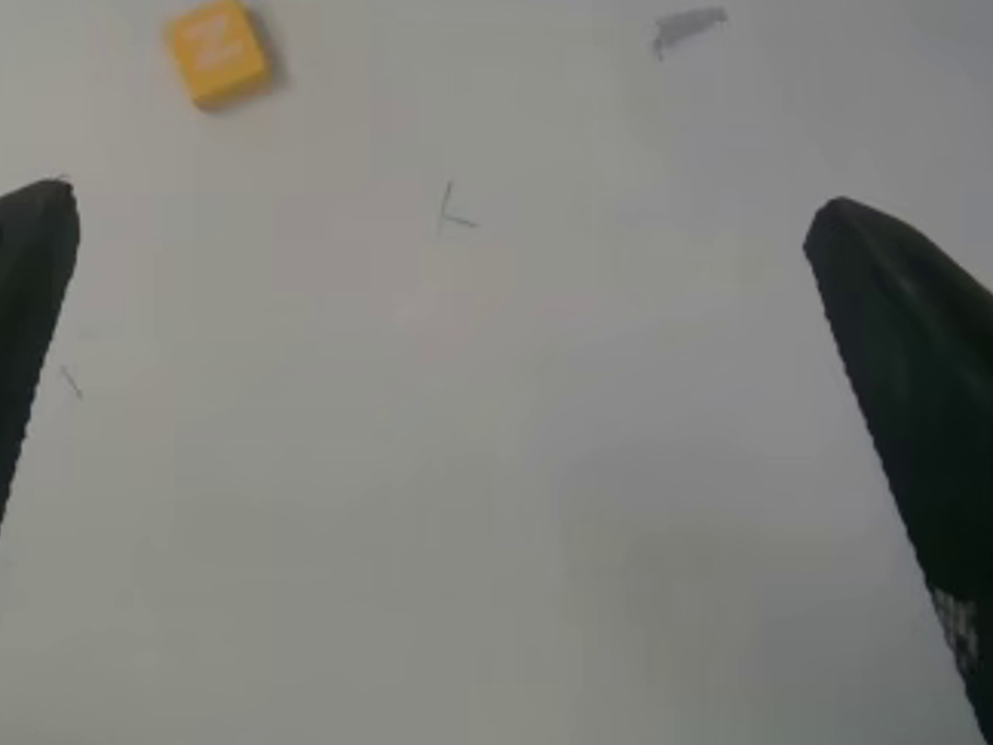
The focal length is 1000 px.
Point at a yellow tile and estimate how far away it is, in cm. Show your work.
Position in the image: (209, 38)
Opposite edges: (199, 7), (234, 95)
Apparent size = sqrt((234 - 199)^2 + (95 - 7)^2) = 95 px
Actual size: about 3.3 cm
Distance = focal length * actual size / apparent size = 1000 * 3.3 / 95 = 34.7 cm
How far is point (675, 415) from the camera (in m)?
0.341
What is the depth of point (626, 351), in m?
0.344
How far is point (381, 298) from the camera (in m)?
0.349
